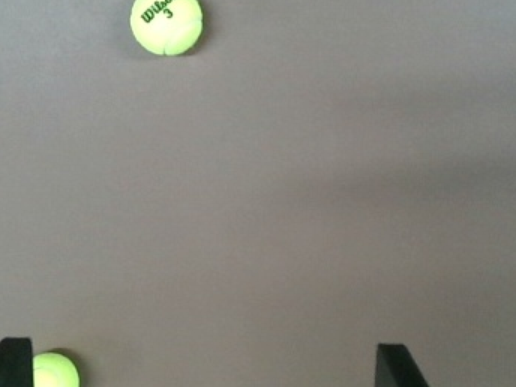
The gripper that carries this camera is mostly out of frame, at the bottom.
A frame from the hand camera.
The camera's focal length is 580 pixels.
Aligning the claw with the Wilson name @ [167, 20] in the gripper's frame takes 5.9 cm left and 15.4 cm up.
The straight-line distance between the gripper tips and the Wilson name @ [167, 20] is 41.9 cm.
